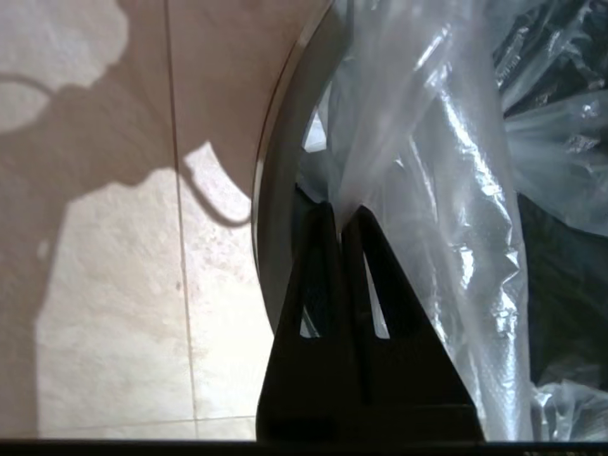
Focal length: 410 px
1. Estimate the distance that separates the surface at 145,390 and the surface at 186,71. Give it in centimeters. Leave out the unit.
36.9
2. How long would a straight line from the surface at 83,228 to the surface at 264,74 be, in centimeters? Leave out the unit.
23.9
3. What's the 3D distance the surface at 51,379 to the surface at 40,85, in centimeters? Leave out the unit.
32.2
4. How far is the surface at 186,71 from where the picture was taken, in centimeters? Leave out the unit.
39.2
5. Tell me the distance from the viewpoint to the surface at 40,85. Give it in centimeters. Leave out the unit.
37.2
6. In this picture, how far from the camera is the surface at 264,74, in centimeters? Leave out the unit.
40.6
